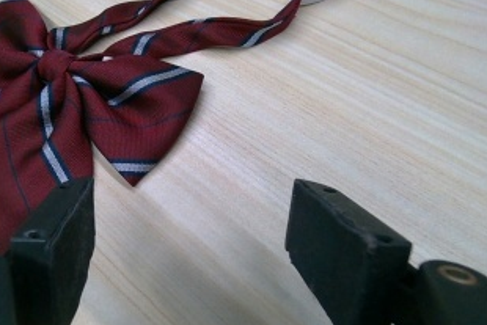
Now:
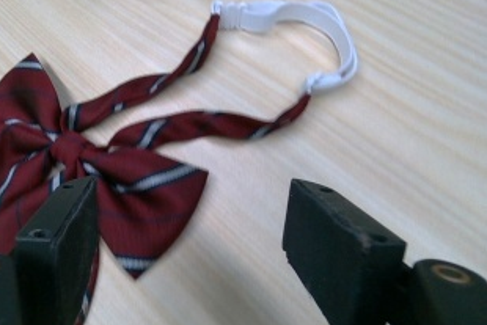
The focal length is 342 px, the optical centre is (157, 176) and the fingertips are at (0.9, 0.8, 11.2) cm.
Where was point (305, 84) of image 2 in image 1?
out of view
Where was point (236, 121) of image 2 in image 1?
[229, 27]
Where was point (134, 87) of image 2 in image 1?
[120, 12]
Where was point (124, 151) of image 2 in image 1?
[115, 59]
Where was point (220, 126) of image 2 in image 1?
[213, 34]
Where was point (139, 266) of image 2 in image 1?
[135, 170]
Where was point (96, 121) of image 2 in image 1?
[84, 44]
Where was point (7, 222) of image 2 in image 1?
out of view
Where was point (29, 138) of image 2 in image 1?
[14, 59]
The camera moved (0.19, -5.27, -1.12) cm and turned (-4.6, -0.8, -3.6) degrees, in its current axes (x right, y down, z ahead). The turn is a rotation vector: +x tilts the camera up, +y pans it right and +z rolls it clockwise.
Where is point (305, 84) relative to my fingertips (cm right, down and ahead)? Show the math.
Same point in image 1: out of view, so can't triangulate
Estimated depth ≈ 17.1 cm
Right of the camera = (x - centre x) × depth / focal length = (305 - 157) × 17.1 / 342 = 7.4 cm
Down from the camera = (y - centre y) × depth / focal length = (84 - 176) × 17.1 / 342 = -4.6 cm
Offset = (right, down, depth) - fingertips = (7.4, -4.6, 17.1) - (0.9, 0.8, 11.2) = (6.5, -5.4, 5.9) cm
If I closed now, would that point be between the fingertips? no
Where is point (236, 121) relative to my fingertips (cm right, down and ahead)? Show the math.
Same point in image 1: (229, 27)
Lens distortion: small
Corrected for the turn = (229, 27) rotated by (4.6, 0.8, 3.6) degrees = (247, -2)
Parallax in y = -2 - 121 = -123 px
Pixels from centre = -2 - 176 = -178 px
Depth = (focal length × move down - pixels from centre × move ahead) / parallax = (342 × (-5.27) - (-178) × (-1.12)) / (-123) = (-1802.34 - 199.36) / (-123) = -2001.7 / (-123) = 16.3 cm
Right of the camera = (x - centre x) × depth / focal length = (236 - 157) × 16.3 / 342 = 3.8 cm
Down from the camera = (y - centre y) × depth / focal length = (121 - 176) × 16.3 / 342 = -2.6 cm
Offset = (right, down, depth) - fingertips = (3.8, -2.6, 16.3) - (0.9, 0.8, 11.2) = (2.9, -3.4, 5.1) cm
If I closed now, would that point be between the fingertips? no
